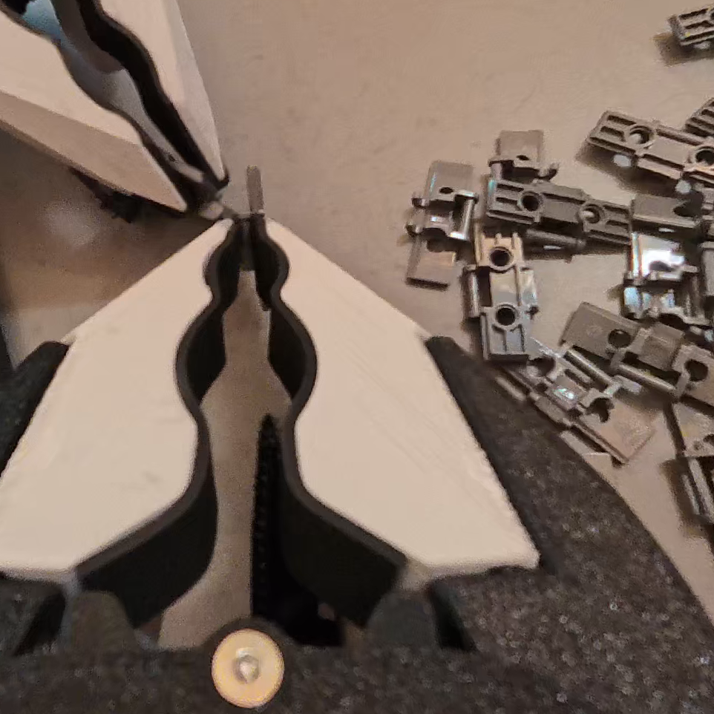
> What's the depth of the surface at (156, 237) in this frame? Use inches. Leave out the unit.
7.1
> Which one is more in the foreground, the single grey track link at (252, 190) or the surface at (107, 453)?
surface at (107, 453)
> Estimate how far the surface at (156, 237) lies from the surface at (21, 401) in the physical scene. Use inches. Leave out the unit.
4.5
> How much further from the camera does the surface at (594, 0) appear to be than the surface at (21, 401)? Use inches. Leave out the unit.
4.4
